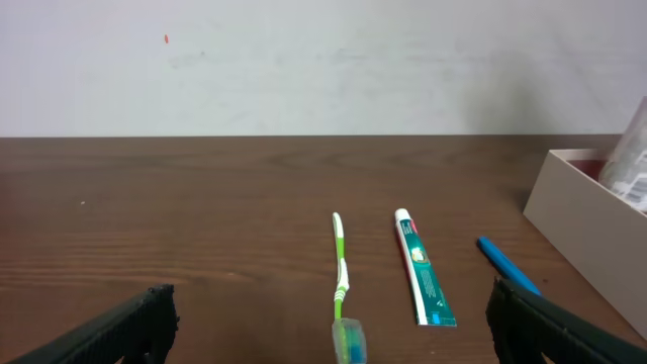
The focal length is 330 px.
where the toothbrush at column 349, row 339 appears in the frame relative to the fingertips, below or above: Below.
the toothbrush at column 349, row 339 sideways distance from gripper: Right 0.019 m.
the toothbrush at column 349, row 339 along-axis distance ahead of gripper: 0.103 m.
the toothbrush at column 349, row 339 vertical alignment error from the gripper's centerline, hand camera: Down 0.147 m.
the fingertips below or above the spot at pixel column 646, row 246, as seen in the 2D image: Below.
